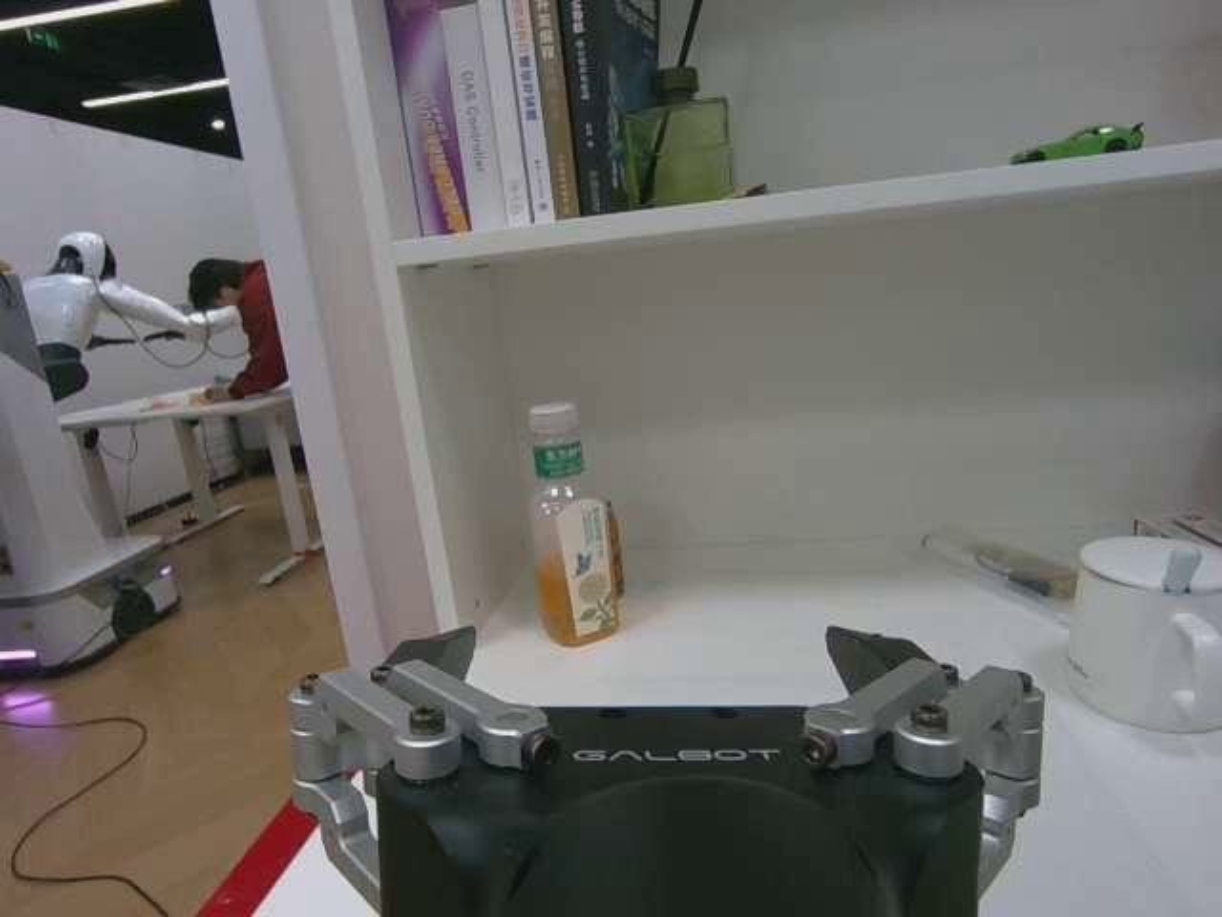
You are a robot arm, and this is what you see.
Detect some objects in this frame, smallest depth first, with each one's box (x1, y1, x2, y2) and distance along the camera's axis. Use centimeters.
white desk: [258, 541, 1222, 917], 38.8 cm
white mug: [1065, 537, 1222, 732], 44.4 cm
green toy car: [1010, 122, 1144, 164], 52.5 cm
book: [531, 0, 580, 220], 56.5 cm
book: [504, 0, 556, 224], 56.9 cm
book: [439, 0, 506, 231], 57.4 cm
book: [477, 0, 531, 227], 57.5 cm
book: [386, 0, 470, 235], 57.5 cm
book: [561, 0, 659, 214], 59.8 cm
orange juice bottle: [529, 403, 622, 646], 62.0 cm
green glass bottle: [622, 67, 733, 208], 62.2 cm
white humanoid robot: [25, 231, 241, 401], 260.9 cm
white desk: [59, 386, 323, 585], 309.3 cm

